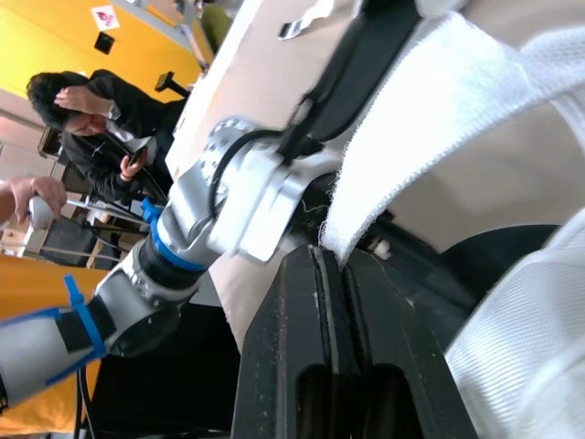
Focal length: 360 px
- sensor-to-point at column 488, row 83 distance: 6.2 centimeters
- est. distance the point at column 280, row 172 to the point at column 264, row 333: 10.3 centimeters
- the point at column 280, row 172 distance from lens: 15.7 centimeters
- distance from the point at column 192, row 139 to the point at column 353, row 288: 69.9 centimeters
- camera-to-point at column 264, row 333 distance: 6.2 centimeters
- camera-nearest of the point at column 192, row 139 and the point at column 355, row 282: the point at column 355, row 282
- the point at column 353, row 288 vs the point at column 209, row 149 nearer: the point at column 353, row 288
